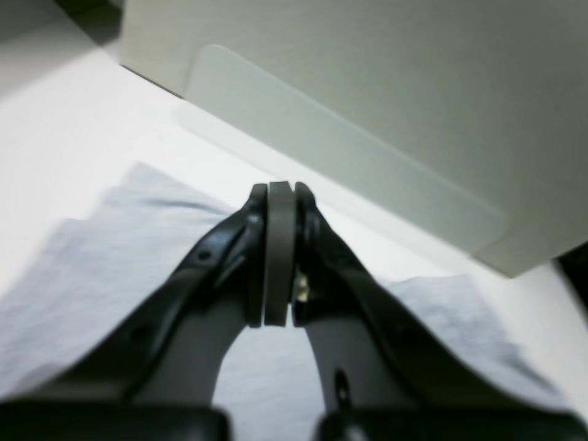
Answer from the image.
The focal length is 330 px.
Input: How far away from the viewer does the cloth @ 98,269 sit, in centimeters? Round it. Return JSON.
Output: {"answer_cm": 30}
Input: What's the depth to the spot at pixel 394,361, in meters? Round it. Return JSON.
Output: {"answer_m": 0.06}
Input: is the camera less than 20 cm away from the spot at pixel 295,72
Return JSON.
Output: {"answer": false}
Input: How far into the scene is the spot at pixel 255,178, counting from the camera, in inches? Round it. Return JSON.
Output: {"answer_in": 19}
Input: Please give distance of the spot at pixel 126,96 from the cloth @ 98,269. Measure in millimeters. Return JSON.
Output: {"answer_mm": 282}
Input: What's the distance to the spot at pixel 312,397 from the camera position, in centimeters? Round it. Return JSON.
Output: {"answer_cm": 32}
